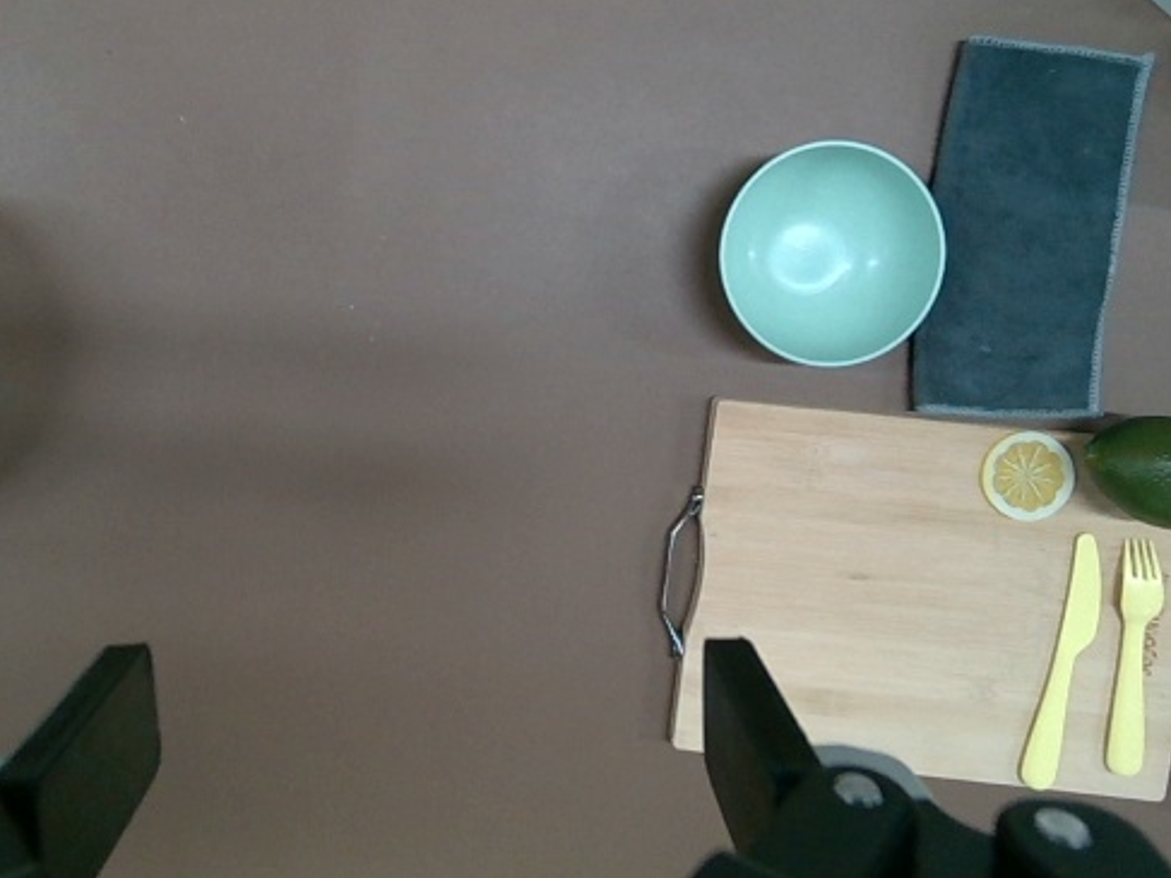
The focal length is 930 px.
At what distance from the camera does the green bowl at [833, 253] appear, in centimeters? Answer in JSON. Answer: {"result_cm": 58.4}
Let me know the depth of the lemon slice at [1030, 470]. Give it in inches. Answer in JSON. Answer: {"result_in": 23.2}
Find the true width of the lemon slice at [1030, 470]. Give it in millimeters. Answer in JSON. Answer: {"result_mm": 58}
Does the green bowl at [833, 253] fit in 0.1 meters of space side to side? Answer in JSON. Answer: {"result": false}
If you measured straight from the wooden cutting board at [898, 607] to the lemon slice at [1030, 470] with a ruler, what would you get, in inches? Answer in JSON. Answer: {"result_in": 4.8}
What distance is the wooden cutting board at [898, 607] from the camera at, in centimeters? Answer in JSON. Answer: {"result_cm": 60.0}
